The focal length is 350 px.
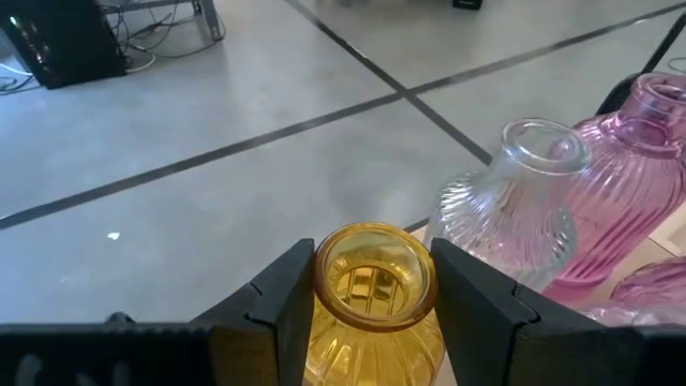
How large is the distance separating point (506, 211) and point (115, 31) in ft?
9.801

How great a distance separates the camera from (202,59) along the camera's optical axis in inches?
94.30

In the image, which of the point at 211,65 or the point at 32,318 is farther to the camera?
the point at 211,65

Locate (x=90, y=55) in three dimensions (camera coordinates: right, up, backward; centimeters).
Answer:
(-159.6, 88.2, -215.2)

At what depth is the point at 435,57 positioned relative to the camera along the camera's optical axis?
240.9 cm

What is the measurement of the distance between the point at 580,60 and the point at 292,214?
2295 mm

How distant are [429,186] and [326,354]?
151.8 cm

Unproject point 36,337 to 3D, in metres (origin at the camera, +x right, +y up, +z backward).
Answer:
(-0.030, -0.014, -0.034)

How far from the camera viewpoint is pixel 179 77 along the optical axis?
2.224m

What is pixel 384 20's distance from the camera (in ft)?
9.351

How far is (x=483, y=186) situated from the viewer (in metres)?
0.139

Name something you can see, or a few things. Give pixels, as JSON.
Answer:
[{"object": "ribbed amber-yellow glass vase", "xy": [374, 306]}, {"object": "clear ribbed glass vase", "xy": [515, 216]}, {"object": "pink ribbed glass vases", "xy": [632, 182]}]

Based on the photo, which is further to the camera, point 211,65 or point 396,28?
point 396,28

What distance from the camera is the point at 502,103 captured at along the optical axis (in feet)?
6.622

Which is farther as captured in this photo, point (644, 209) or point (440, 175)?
point (440, 175)

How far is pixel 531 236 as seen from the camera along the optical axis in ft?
0.435

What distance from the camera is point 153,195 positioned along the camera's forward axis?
152.6 centimetres

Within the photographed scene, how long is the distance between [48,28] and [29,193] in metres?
1.090
